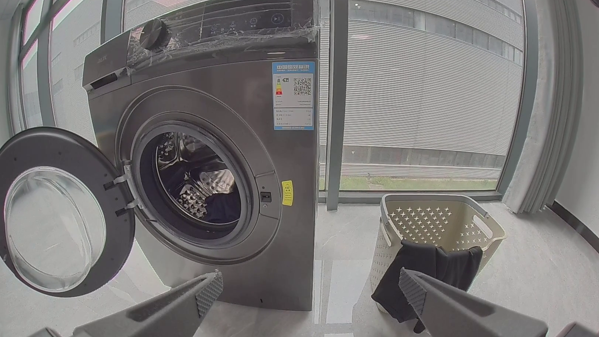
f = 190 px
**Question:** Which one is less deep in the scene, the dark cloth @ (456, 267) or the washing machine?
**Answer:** washing machine

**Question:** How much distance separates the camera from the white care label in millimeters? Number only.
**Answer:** 277

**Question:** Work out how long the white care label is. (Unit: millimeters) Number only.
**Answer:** 108

